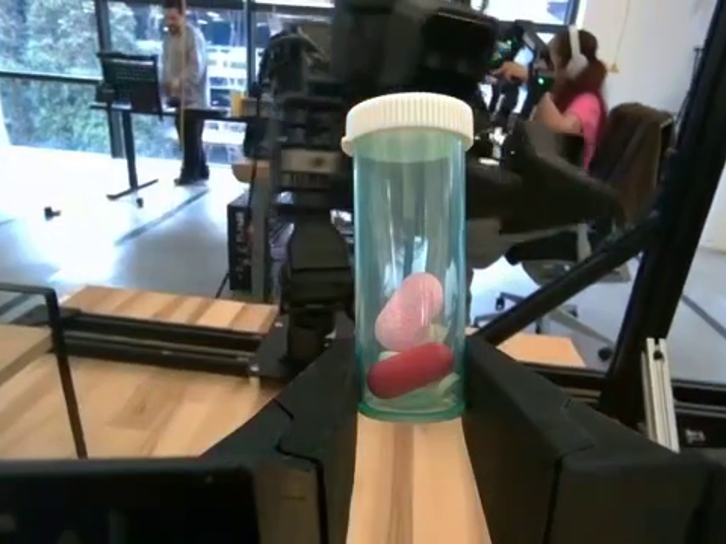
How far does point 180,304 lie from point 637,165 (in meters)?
1.81

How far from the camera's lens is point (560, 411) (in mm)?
70

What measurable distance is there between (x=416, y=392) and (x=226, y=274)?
2.77m

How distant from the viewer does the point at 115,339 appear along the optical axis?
611 millimetres

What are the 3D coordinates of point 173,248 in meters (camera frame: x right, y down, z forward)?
(-1.191, -0.147, 3.059)

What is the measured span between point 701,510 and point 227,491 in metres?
0.04

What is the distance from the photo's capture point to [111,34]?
4124mm

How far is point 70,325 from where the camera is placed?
0.63 metres

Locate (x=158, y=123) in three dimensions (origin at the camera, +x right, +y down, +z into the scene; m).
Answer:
(-1.787, -1.298, 4.246)

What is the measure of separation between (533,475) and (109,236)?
11.619 ft

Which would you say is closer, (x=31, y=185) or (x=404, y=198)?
(x=404, y=198)

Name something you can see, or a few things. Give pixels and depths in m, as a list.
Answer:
- table [210, 417]: 0.508 m
- bottle [410, 287]: 0.097 m

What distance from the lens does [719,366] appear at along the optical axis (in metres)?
2.31

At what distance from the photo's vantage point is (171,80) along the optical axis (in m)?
3.92

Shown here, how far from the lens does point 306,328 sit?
1.817 feet

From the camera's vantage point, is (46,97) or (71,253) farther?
(46,97)

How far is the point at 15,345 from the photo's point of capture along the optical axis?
0.34 meters

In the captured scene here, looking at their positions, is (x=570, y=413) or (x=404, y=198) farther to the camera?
(x=404, y=198)
